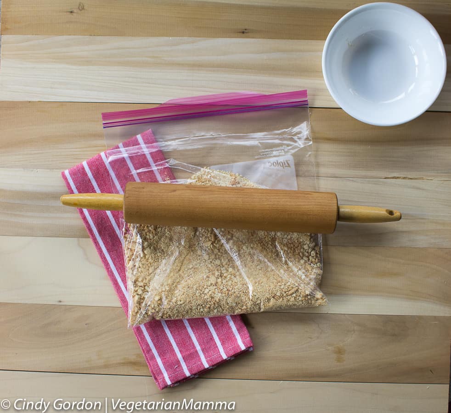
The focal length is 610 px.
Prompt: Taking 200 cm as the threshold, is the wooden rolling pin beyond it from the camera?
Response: no

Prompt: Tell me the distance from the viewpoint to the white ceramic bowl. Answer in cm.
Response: about 79.2 cm

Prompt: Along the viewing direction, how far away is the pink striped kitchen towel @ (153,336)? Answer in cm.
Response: about 77.4 cm

